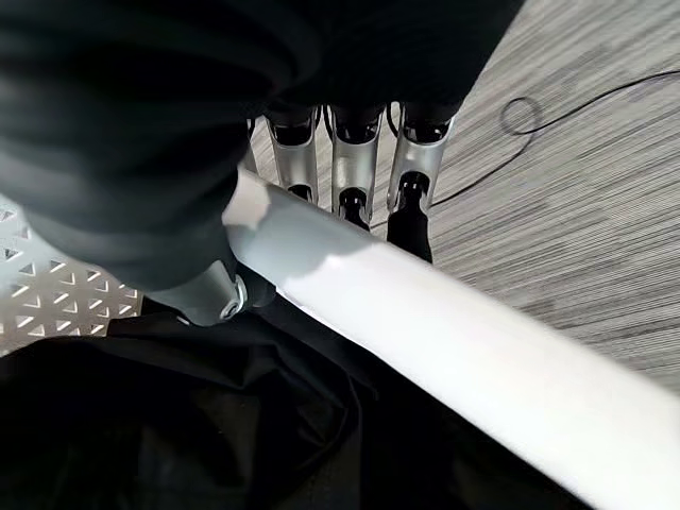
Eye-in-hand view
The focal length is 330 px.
[request] Find out if the point at (367,132) is farther than 8 inches from the camera
A) Yes B) No
[reply] B
[request] How far would I have to move to get from the point at (638,459) to the point at (364,318) in a straight line?
A) 1.2 inches B) 2.5 inches
[reply] B
[request] Estimate depth: the point at (575,26).
A) 19.4 inches B) 54.0 inches C) 32.3 inches
[reply] C
[request] Is the point at (576,33) more than 80 inches from where the picture was taken?
A) Yes B) No
[reply] B
[request] Which is nearer to the camera, would you say: the point at (588,355) or the point at (474,136)?
A) the point at (588,355) B) the point at (474,136)
[reply] A
[request] Calculate the distance from the point at (474,136) to the point at (576,33).
A) 7.2 inches B) 12.2 inches
[reply] B
[request] The point at (575,26) from the point at (367,132), distance?
A) 83.9 inches B) 42.8 inches C) 21.8 inches D) 164.6 inches
[reply] B
